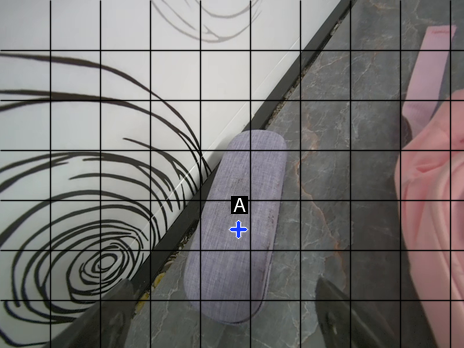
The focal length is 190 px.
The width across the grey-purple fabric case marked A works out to 6 centimeters.
